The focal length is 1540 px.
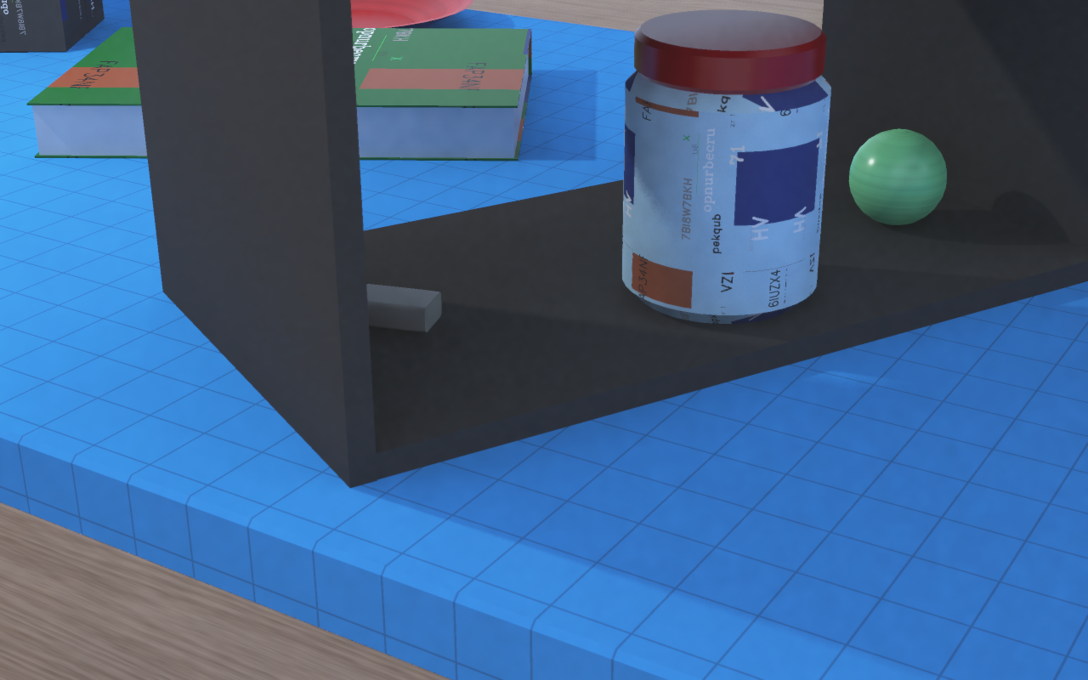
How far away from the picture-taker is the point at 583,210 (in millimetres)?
666

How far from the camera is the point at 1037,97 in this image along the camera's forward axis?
0.627 meters

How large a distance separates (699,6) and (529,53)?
14.809 ft

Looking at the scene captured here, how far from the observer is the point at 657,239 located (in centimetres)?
54.6

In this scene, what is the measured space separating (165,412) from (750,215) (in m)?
0.209

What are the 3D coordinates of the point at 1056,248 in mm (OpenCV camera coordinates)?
(207, -37, 622)

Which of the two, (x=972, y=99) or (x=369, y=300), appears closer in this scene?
(x=369, y=300)

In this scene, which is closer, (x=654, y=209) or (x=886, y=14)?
(x=654, y=209)

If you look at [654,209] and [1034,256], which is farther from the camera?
[1034,256]

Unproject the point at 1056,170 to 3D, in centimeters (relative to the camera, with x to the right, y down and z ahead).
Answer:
(20.8, -6.9, 62.7)

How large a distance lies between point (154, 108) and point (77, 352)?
0.305ft

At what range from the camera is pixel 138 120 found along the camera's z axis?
0.759 meters

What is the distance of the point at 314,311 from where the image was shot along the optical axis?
460 mm

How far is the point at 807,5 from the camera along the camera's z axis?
17.325ft

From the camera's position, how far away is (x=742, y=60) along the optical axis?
51.2 centimetres

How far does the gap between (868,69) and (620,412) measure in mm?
278

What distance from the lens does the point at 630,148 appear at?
548mm
